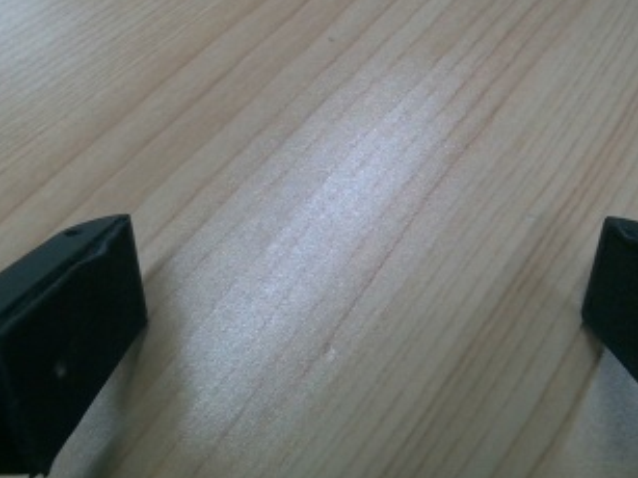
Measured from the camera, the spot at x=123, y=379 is 9.3 cm away.
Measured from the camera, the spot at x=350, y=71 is 12.3 cm away.
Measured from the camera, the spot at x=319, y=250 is 10.3 cm away.
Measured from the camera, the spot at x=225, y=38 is 12.8 cm away.
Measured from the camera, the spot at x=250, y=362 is 9.4 cm away.
